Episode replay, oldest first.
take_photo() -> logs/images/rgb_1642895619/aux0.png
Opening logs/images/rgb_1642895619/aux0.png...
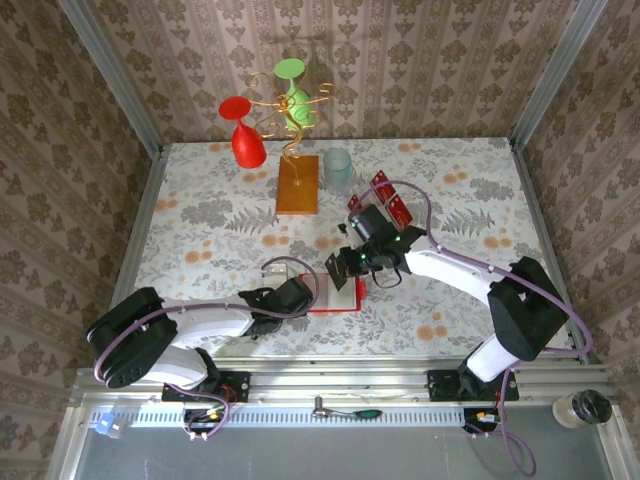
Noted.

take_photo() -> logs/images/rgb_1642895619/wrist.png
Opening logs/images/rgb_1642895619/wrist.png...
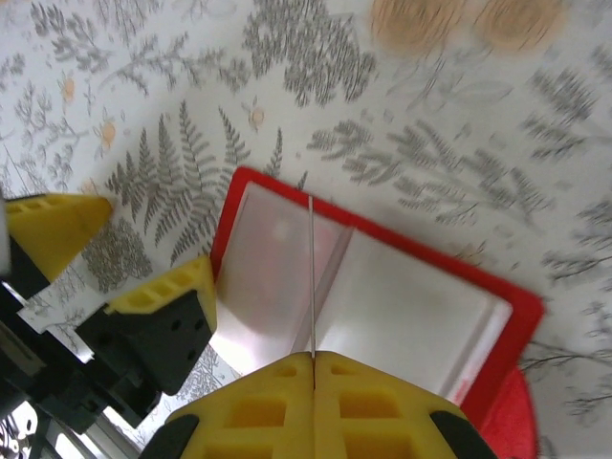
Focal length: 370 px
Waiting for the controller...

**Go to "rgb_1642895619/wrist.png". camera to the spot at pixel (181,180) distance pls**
230 millimeters.

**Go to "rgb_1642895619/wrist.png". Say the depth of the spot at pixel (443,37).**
159 millimeters.

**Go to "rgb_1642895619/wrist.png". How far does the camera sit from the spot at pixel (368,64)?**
174 millimeters.

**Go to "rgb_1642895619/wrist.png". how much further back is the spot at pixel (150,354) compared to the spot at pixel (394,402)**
92 millimeters.

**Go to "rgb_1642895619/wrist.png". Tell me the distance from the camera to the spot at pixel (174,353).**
174 millimeters.

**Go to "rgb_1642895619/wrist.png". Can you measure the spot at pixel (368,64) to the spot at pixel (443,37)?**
34 millimeters.

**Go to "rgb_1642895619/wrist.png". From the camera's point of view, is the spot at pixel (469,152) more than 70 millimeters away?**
Yes.

